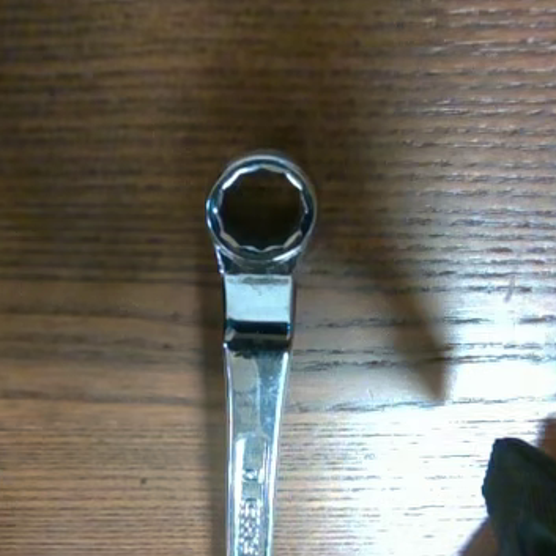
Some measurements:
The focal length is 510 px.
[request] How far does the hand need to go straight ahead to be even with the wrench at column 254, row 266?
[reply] That'd be 0.4 in.
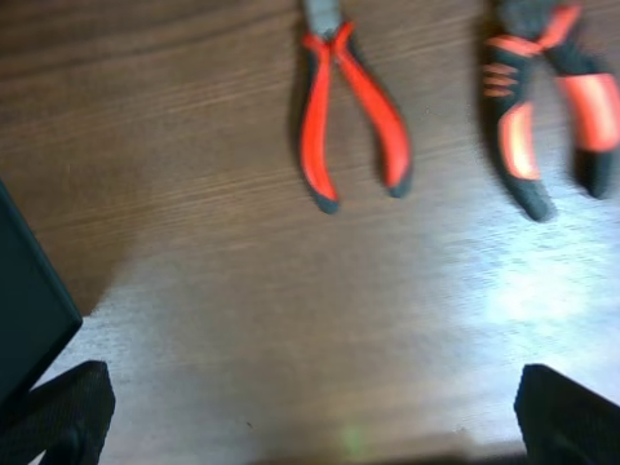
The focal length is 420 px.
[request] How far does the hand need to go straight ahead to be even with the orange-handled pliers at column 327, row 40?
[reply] That'd be 4.8 in.
